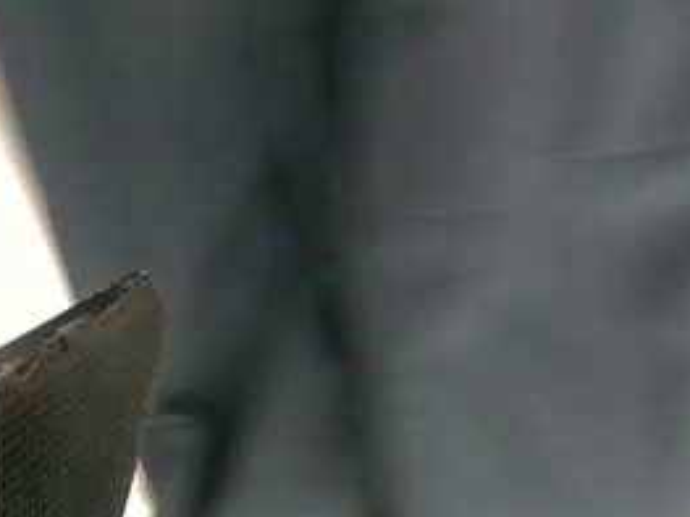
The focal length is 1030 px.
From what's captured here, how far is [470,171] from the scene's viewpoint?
0.759ft

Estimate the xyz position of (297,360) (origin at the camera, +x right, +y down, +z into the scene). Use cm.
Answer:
(-1.0, 2.3, 24.5)

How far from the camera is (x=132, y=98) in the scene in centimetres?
21.8

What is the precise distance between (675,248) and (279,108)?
0.106 meters

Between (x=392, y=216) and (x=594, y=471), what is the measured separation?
0.286 feet

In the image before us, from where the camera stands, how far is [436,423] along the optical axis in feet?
0.795

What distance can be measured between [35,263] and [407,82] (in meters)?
0.087

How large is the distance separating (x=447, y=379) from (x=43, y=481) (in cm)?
13.5

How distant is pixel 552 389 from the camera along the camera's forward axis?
252 mm

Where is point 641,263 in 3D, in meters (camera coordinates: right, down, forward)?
(0.074, 0.001, 0.252)

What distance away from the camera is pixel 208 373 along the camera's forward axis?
241 mm

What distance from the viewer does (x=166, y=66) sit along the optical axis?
0.217 metres

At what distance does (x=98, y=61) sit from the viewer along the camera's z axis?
0.214 meters

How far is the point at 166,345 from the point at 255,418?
0.089ft

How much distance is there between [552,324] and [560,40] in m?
0.069

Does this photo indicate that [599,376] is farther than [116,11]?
Yes

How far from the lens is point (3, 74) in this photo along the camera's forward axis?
211 millimetres

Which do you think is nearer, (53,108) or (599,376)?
(53,108)

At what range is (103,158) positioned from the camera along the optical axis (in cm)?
22.1

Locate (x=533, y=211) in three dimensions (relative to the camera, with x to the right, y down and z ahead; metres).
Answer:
(0.045, -0.011, 0.240)
